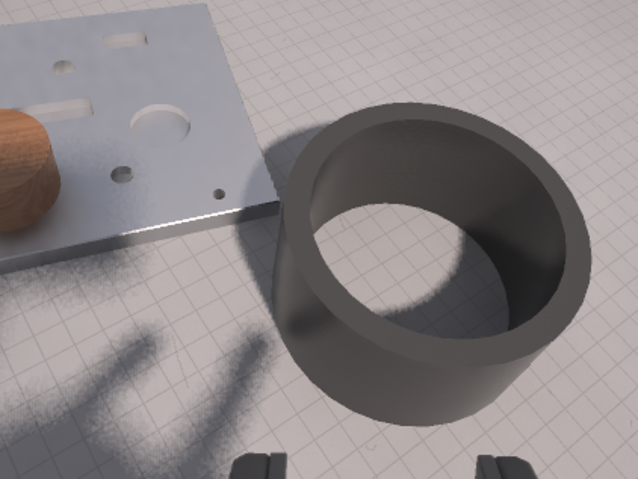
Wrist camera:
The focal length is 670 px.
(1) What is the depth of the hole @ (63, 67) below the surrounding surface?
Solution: 0.7 cm
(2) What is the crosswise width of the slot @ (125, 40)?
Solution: 0.8 cm
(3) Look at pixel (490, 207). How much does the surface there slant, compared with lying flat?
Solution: 90 degrees
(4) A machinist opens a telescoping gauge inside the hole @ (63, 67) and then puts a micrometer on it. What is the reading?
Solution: 0.8 cm
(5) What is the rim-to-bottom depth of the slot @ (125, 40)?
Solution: 0.4 cm
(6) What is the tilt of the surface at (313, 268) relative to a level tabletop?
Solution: 0 degrees
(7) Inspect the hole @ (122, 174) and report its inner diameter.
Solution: 0.8 cm
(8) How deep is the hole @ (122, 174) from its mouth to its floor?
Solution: 0.5 cm
